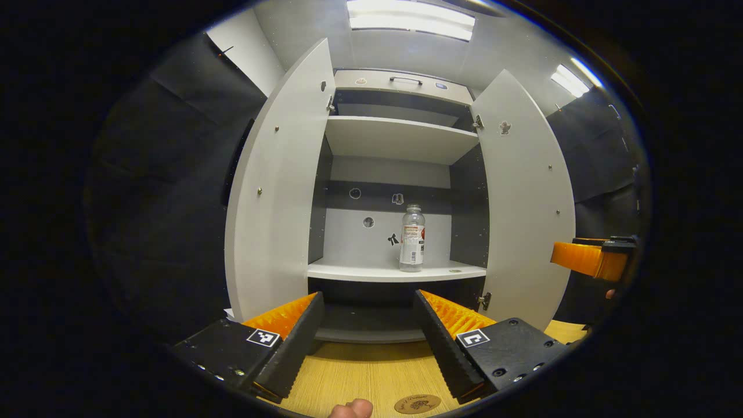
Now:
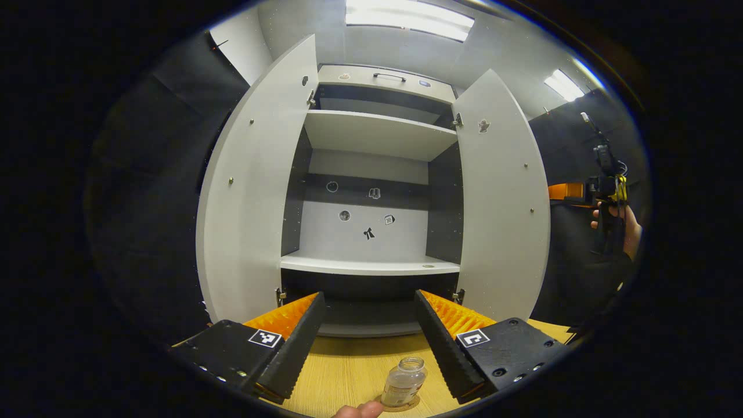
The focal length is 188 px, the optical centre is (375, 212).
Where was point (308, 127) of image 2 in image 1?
[329, 133]
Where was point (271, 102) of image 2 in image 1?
[293, 108]
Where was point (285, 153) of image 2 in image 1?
[310, 160]
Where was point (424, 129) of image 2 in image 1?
[445, 132]
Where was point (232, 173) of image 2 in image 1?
[260, 182]
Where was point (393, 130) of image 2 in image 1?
[414, 135]
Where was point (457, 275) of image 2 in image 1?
[484, 279]
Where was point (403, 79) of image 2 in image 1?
[419, 82]
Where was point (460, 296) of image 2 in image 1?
[486, 300]
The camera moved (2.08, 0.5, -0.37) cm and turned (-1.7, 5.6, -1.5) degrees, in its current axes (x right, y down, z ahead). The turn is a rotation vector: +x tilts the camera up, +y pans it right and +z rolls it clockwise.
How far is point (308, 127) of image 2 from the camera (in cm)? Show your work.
Same point in image 1: (329, 133)
Lens distortion: too large to triangulate
Depth by eye ≈ 48.7 cm
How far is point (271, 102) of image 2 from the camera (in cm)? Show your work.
Same point in image 1: (293, 108)
Lens distortion: too large to triangulate
Depth by eye ≈ 20.4 cm
